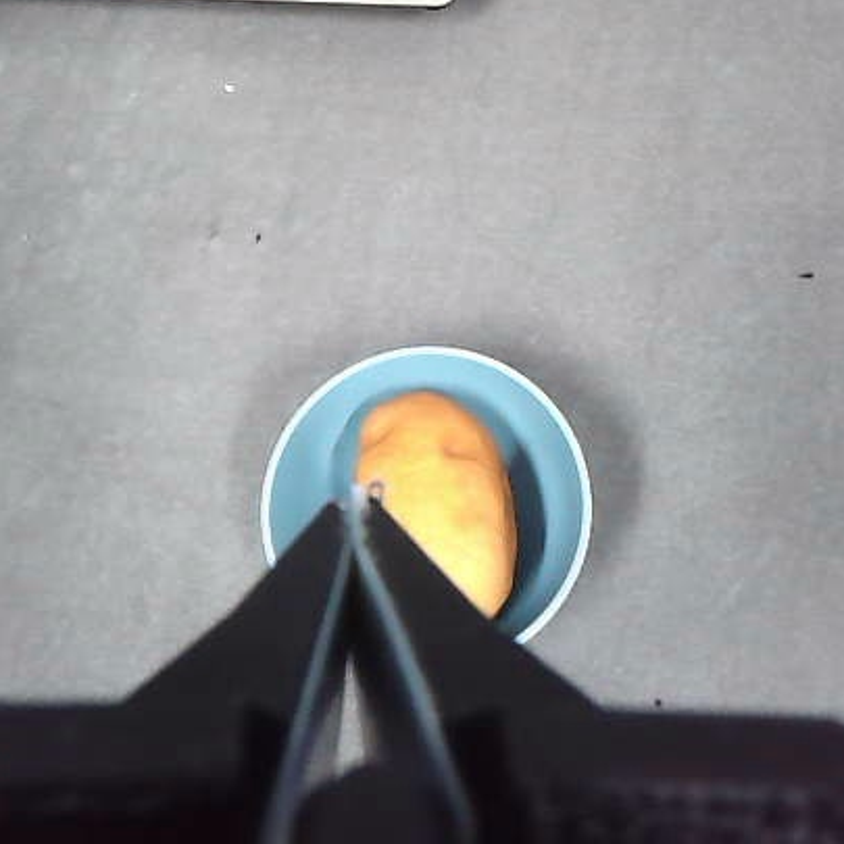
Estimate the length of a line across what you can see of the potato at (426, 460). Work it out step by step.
Actual size ≈ 7.6 cm
Edges: (376, 407), (515, 553)
Size in the image = sqrt((515 - 376)^2 + (553 - 407)^2) = 202 px
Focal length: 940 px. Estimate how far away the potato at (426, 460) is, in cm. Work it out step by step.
Distance from the camera = focal length * actual size / size in the image = 940 * 7.6 / 202 = 35.4 cm
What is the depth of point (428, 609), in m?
0.097
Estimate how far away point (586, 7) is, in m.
0.475
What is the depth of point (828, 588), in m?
0.354
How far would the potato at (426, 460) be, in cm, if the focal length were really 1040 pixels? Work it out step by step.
Distance from the camera = focal length * actual size / size in the image = 1040 * 7.6 / 202 = 39.1 cm
